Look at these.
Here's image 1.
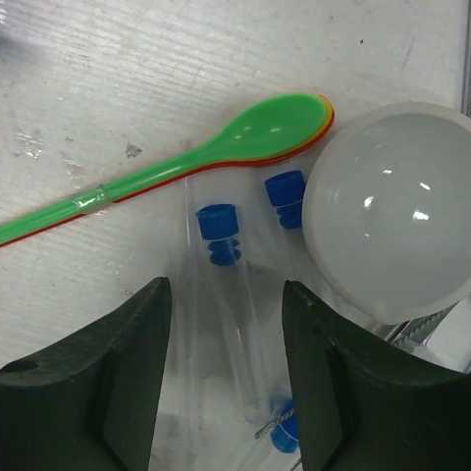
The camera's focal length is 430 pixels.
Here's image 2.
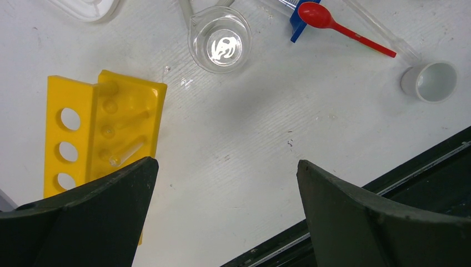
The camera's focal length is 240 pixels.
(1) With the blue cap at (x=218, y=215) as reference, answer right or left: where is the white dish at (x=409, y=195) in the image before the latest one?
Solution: Right
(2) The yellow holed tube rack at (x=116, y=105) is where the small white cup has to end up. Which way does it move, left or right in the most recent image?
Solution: Left
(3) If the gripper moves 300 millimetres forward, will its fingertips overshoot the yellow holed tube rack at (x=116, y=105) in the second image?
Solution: Yes
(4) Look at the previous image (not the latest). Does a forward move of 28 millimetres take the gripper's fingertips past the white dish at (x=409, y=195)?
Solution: Yes
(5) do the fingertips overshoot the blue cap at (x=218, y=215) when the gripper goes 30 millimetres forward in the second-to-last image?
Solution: Yes
